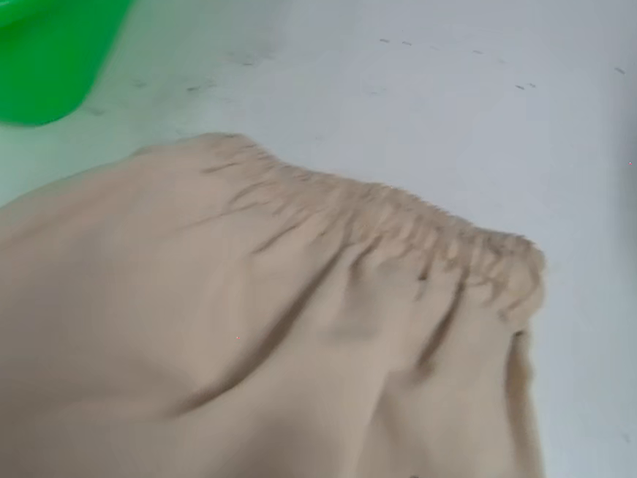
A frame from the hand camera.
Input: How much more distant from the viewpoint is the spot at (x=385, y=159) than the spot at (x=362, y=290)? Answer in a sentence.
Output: Compared with the spot at (x=362, y=290), the spot at (x=385, y=159) is farther from the lens by 60 millimeters.
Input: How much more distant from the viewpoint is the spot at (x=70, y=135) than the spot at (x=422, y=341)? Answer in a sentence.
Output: Compared with the spot at (x=422, y=341), the spot at (x=70, y=135) is farther from the lens by 59 millimeters.
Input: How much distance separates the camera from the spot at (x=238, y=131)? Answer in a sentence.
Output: The estimated depth of the spot at (x=238, y=131) from the camera is 272 millimeters.
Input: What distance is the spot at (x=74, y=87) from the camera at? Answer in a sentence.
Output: From where the picture was taken, the spot at (x=74, y=87) is about 258 millimeters away.
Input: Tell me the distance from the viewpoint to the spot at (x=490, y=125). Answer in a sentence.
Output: Seen from the camera, the spot at (x=490, y=125) lies at a depth of 286 millimeters.
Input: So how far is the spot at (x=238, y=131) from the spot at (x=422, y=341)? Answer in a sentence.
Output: The direct distance between the spot at (x=238, y=131) and the spot at (x=422, y=341) works out to 144 millimeters.
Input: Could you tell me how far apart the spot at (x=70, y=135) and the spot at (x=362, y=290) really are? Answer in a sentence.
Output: distance from the spot at (x=70, y=135) to the spot at (x=362, y=290) is roughly 185 millimeters
